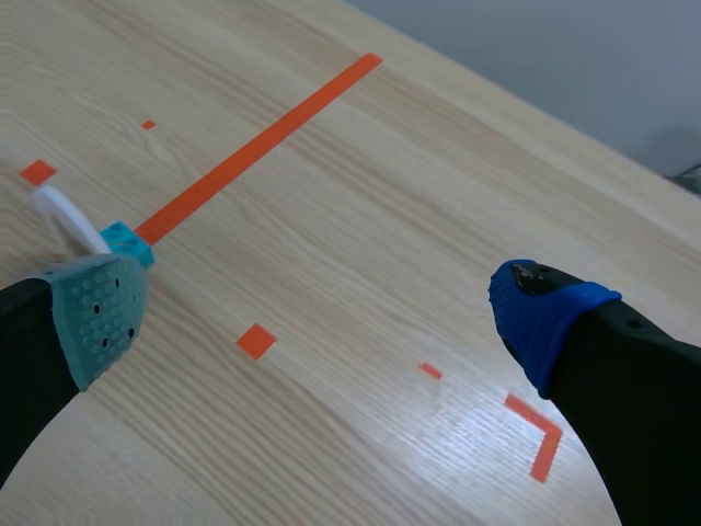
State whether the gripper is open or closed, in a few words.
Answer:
It is open.
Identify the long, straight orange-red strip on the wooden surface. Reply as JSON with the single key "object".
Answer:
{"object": "strip of tape"}
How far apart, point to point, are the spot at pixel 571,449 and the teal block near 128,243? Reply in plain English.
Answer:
~33 centimetres
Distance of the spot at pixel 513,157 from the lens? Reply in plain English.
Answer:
About 42 centimetres.
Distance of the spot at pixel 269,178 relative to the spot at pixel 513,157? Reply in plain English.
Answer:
I get 24 centimetres.
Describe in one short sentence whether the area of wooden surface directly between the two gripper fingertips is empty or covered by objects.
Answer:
It is empty apart from flat orange-red markings.
